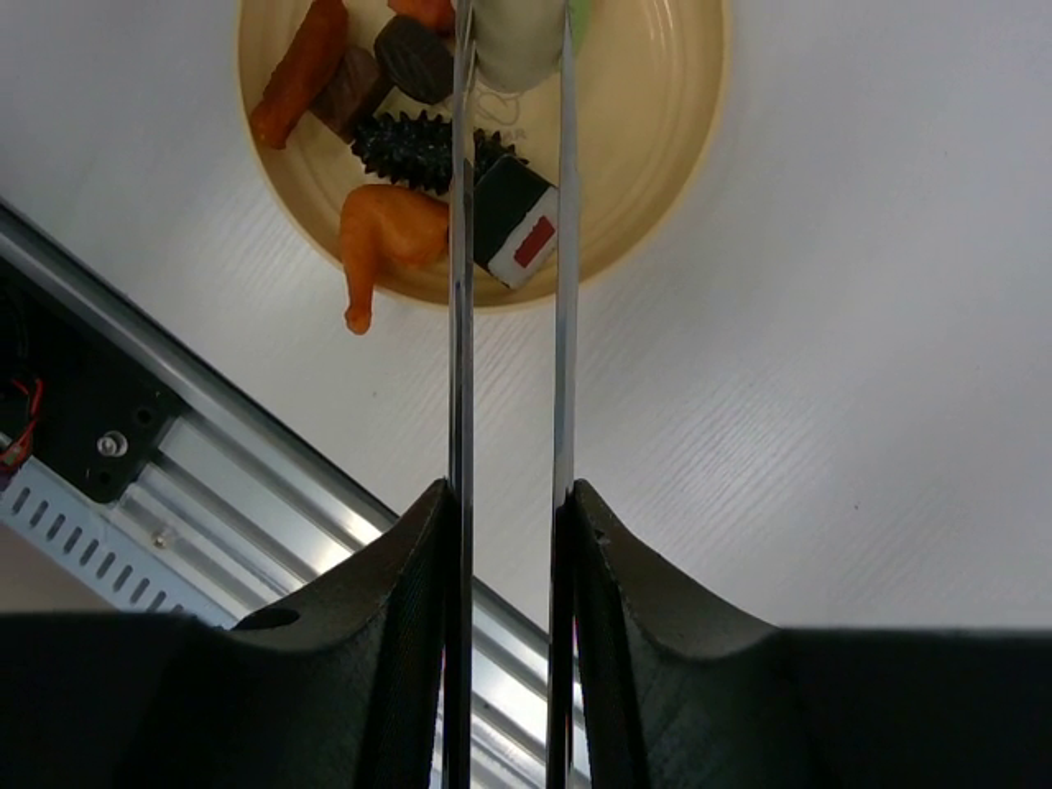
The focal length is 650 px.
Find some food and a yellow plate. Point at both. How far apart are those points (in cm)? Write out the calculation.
Food: at (308, 64), depth ~ 25.5 cm
Yellow plate: at (651, 61), depth ~ 26.5 cm
Offset across the image ~ 13.9 cm
Depth offset = 26.5 - 25.5 = 1.0 cm
Distance = sqrt(offset across the image**2 + depth offset**2) = sqrt(13.9**2 + 1.0**2) = 13.9 cm
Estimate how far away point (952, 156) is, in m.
0.27
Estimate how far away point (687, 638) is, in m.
0.07
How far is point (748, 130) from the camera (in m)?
0.27
